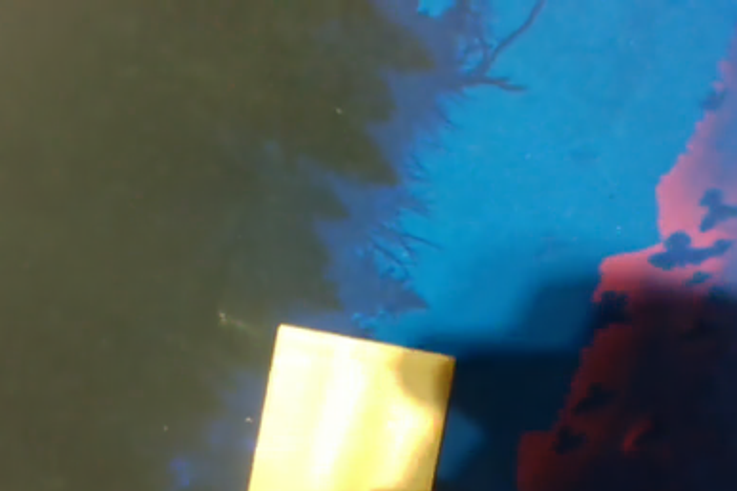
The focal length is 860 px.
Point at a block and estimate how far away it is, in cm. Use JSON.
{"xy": [356, 392], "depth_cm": 27.8}
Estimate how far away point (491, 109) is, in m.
0.338
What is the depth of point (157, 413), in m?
0.329
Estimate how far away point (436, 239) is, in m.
0.337
